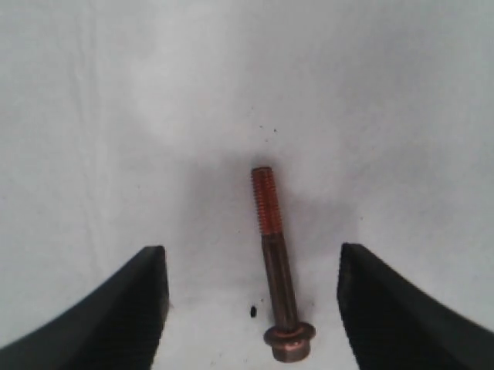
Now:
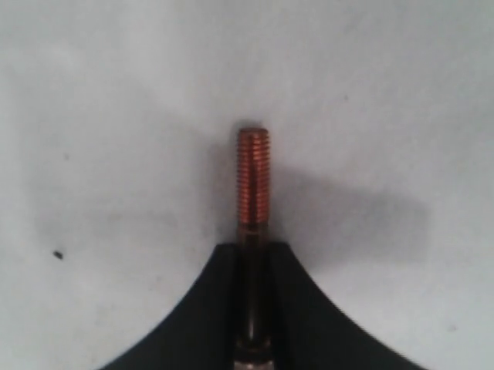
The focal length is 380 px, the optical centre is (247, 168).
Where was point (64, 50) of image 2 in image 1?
[174, 203]
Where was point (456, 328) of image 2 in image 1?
out of view
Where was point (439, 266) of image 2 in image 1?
out of view
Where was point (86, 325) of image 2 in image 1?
out of view
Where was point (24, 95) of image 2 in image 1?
[143, 230]
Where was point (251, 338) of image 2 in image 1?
moved
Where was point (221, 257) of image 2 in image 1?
on the gripper
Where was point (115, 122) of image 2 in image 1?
[199, 250]
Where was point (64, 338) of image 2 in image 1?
out of view
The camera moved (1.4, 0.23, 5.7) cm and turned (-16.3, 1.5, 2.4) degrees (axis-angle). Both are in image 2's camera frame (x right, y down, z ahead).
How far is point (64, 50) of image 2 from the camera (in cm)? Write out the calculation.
In image 1: (174, 203)
Lens distortion: small
With the camera's turn undone = (174, 203) rotated by (16.3, -1.5, -2.4) degrees = (162, 97)
Parallax in x = 162 - 64 = 98 px
Pixels from centre = 162 - 247 = -85 px
Depth = (focal length · move right - pixels from centre · move ahead) / parallax = (380 · 1.4 - (-85) · 5.7) / 98 = (532 - (-484.5)) / 98 = 1016.5 / 98 = 10.4 cm
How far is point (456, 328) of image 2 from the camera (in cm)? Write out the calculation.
In image 1: out of view, so can't triangulate
Depth by eye ≈ 13.9 cm
